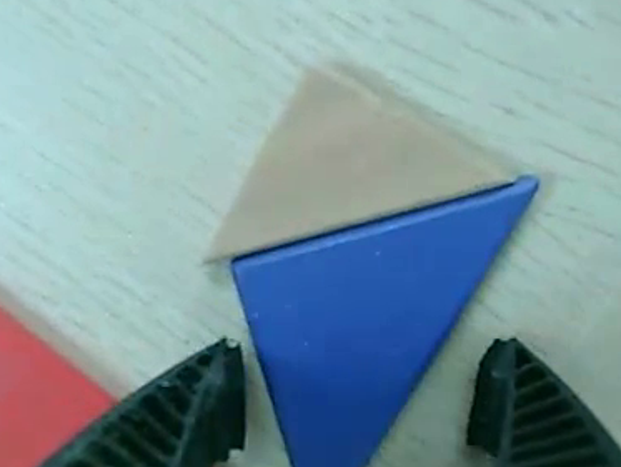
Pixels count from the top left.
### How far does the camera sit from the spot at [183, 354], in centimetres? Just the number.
13.0

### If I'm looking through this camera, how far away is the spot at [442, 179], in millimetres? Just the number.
125

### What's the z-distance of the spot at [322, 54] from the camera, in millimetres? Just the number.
121

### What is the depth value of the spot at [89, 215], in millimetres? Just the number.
126

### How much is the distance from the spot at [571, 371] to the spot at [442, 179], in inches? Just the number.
1.6

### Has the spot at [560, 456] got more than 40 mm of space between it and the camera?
Yes

